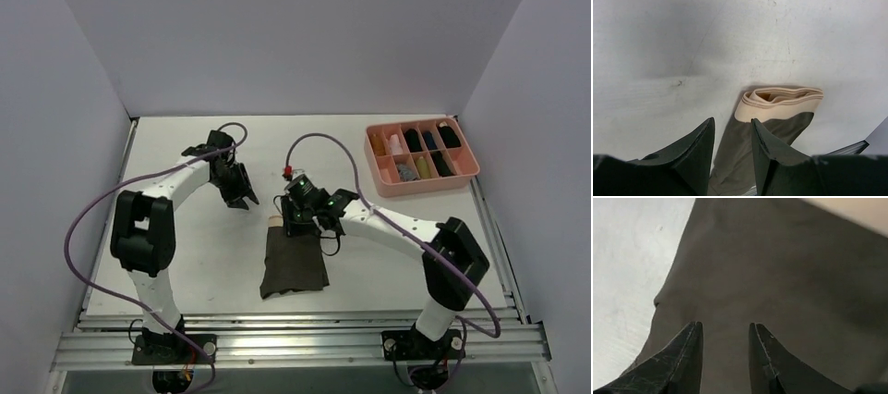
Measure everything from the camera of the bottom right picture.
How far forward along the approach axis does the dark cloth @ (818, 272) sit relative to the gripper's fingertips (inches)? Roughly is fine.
2 in
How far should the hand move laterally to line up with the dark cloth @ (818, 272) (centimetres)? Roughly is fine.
6 cm to the right
